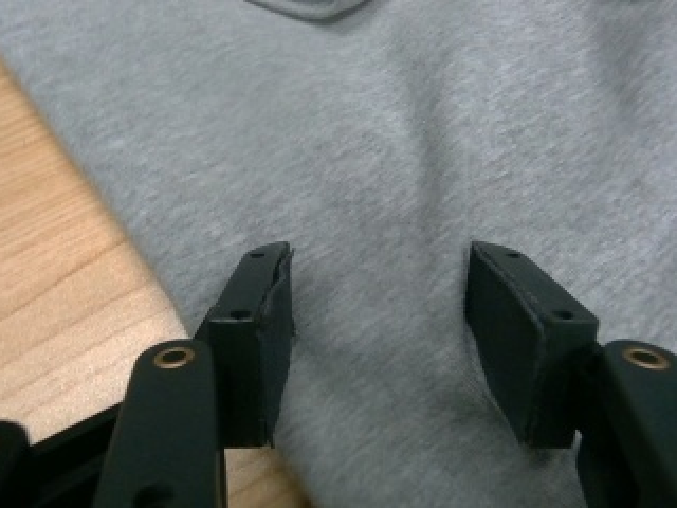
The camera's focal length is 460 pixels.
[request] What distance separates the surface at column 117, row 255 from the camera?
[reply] Approximately 4.6 inches.
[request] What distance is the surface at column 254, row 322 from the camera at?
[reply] Approximately 2.7 inches.
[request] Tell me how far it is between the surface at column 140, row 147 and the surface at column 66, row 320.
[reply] Approximately 1.9 inches.
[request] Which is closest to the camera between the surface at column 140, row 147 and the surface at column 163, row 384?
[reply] The surface at column 163, row 384.
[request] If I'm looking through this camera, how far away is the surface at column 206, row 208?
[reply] Approximately 4.1 inches.
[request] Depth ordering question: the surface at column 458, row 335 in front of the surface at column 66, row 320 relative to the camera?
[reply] Yes.
